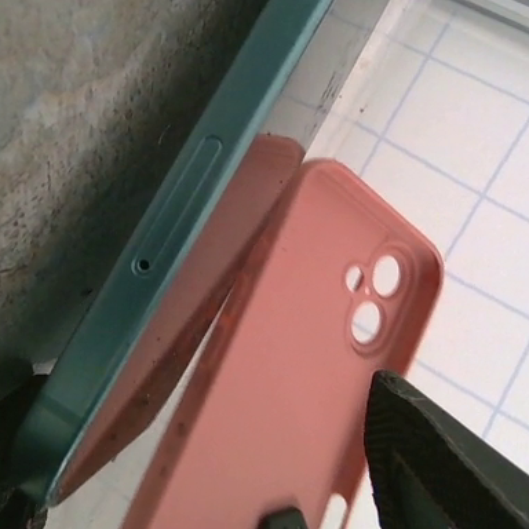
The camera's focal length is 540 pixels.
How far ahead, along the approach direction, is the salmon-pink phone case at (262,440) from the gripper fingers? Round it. Estimated 0.03 metres.
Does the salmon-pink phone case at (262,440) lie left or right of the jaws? Pretty sure it's right.
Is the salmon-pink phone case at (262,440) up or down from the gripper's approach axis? The gripper should go down.
